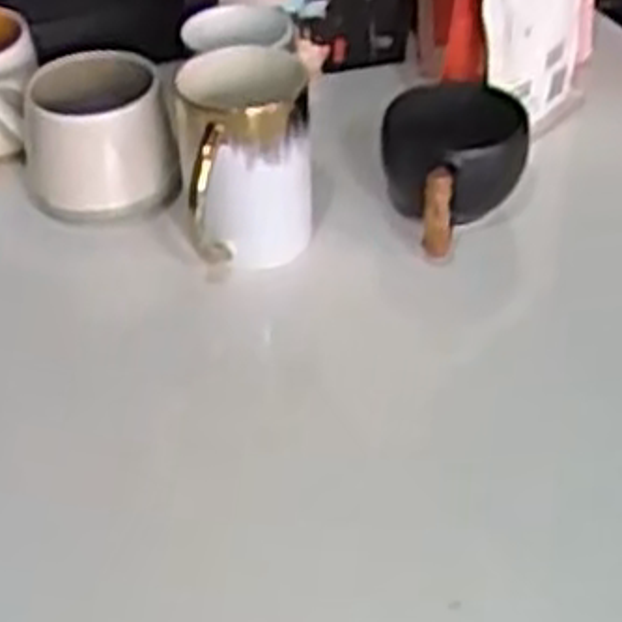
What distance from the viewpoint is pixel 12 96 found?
75.8 cm

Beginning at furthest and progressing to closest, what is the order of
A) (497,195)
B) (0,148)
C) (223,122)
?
(0,148) > (497,195) > (223,122)

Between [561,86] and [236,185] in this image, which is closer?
[236,185]

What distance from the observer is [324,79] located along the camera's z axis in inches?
35.39

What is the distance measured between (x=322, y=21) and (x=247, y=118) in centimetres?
24.3

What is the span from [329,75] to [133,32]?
147 millimetres

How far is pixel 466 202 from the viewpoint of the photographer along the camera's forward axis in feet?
2.374

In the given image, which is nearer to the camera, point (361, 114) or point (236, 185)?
point (236, 185)

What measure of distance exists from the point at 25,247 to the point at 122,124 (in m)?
0.142

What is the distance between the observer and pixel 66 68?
779mm

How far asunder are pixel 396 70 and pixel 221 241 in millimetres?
261

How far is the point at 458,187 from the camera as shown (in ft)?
2.329

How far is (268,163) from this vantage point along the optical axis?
26.77 inches

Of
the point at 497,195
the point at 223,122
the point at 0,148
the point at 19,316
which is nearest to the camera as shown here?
the point at 223,122

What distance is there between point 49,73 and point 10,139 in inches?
1.86

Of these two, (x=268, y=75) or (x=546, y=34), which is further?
(x=546, y=34)

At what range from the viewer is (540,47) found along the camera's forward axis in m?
0.809

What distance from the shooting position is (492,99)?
0.727 meters

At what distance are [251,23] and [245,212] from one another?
0.432ft

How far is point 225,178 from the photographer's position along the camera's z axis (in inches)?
26.51

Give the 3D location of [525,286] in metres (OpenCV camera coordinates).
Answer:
(0.147, -0.017, 0.901)

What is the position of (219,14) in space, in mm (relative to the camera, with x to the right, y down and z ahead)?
(-56, -181, 786)

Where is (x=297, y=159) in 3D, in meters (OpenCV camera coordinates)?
(-0.007, -0.080, 0.688)
